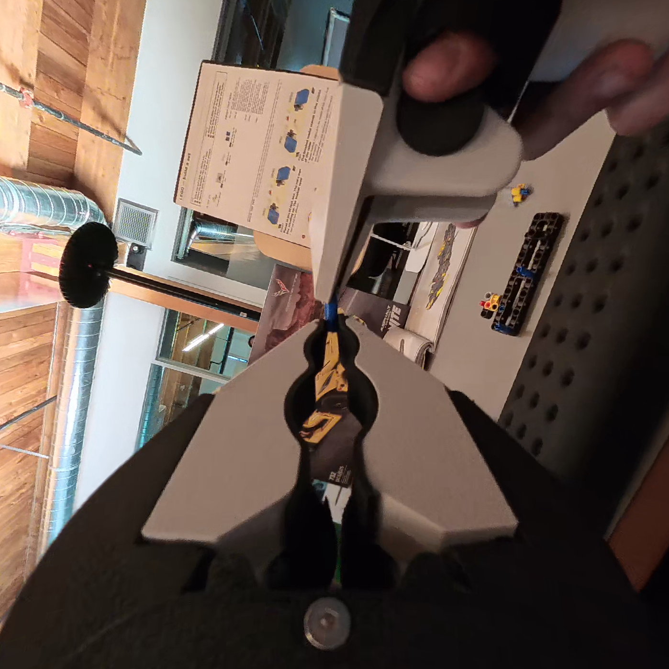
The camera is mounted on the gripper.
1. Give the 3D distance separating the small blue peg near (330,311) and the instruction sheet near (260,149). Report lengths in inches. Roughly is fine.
About 29 in.
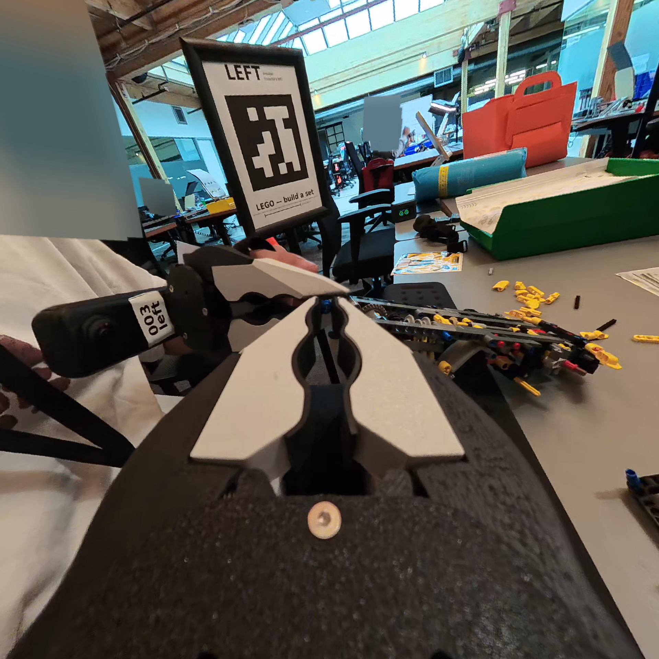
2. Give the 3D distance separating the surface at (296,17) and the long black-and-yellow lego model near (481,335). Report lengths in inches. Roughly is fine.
About 217 in.
